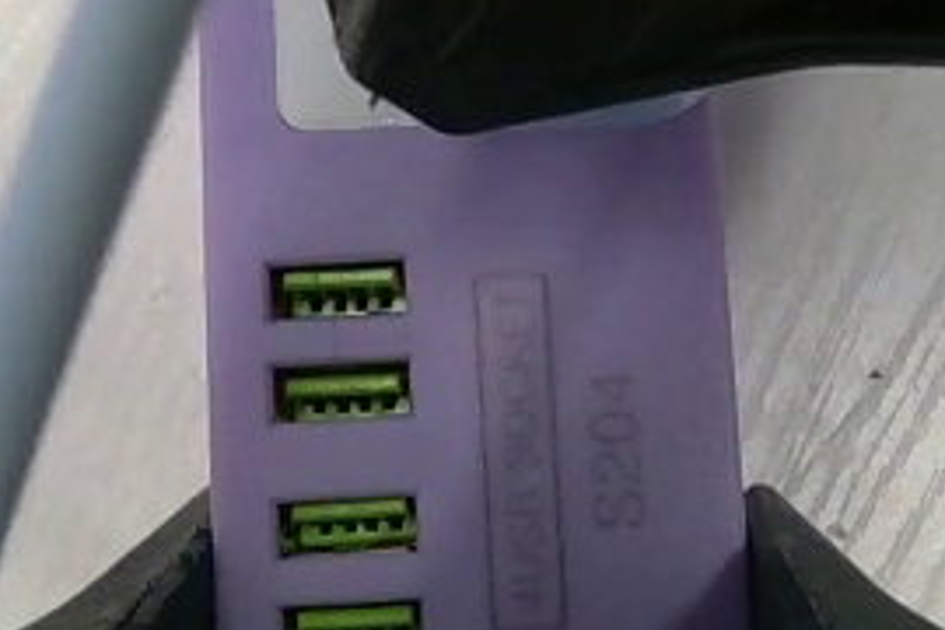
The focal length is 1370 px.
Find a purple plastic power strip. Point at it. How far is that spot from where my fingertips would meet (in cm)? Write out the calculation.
Where the fingertips would meet: pixel (503, 510), depth ≈ 14.8 cm
Purple plastic power strip: pixel (568, 456), depth ≈ 12.4 cm
Forward = object depth − fingertip depth = 12.4 − 14.8 = -2.4 cm
Right of the fingertips ≈ 0.7 cm
Down from the fingertips ≈ -0.9 cm
Total distance = √(forward² + right² + down²) = √((-2.4)² + 0.7² + (-0.9)²) = 2.7 cm
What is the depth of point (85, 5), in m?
0.154
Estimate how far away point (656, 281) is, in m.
0.126
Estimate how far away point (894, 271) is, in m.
0.160
